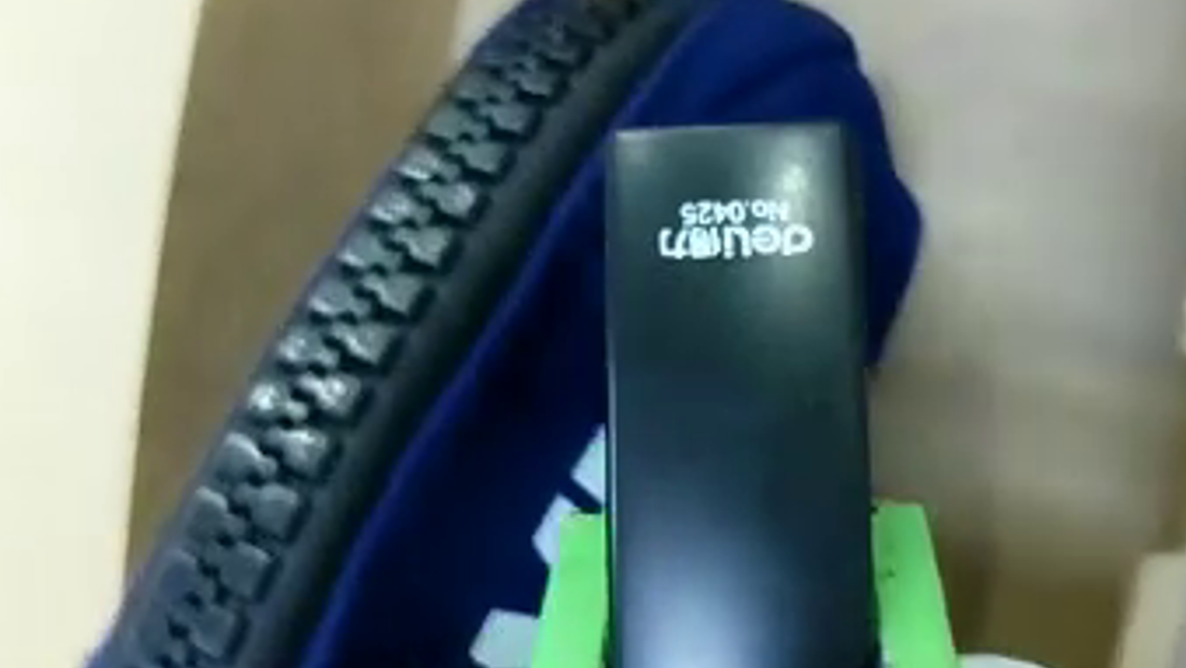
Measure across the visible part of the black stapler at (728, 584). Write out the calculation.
True size ~ 2.5 cm
Edge pixels: (610, 584), (872, 584)
Size in the image = 872 - 610 = 262 px
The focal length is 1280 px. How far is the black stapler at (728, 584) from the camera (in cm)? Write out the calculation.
Distance from the camera = focal length * true size / size in the image = 1280 * 2.5 / 262 = 12.2 cm
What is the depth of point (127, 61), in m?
0.231
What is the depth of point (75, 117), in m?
0.232
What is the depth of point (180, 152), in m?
0.233
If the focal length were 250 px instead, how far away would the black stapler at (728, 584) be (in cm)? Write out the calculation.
Distance from the camera = focal length * true size / size in the image = 250 * 2.5 / 262 = 2.4 cm
